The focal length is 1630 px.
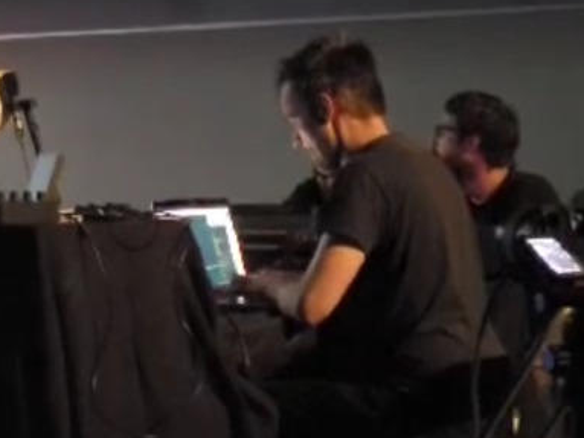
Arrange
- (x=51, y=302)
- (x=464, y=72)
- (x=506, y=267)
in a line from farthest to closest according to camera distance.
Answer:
(x=464, y=72) > (x=506, y=267) > (x=51, y=302)

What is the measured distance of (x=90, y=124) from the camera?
413 inches

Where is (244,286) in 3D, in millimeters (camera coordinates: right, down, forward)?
(-99, 140, 3395)

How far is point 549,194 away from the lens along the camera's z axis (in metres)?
4.59

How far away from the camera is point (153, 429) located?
2.51 metres

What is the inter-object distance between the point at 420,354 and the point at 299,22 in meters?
6.51

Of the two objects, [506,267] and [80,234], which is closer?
[80,234]

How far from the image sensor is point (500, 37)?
9.10 meters

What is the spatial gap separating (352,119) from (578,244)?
555 mm

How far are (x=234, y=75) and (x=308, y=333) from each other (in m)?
6.58

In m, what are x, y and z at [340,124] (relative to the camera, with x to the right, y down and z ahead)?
(0.10, -0.19, 3.36)

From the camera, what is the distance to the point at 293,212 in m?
4.26

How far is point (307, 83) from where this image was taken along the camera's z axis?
3340mm

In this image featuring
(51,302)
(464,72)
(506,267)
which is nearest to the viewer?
(51,302)

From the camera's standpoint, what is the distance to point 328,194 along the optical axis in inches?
130

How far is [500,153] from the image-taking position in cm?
459

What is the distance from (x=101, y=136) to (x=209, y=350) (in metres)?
7.92

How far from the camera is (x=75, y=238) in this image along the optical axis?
240 cm

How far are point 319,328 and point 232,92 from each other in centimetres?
667

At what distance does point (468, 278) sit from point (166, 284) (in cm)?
94

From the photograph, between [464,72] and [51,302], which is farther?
[464,72]

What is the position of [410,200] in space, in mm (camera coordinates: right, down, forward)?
(232, -35, 3237)
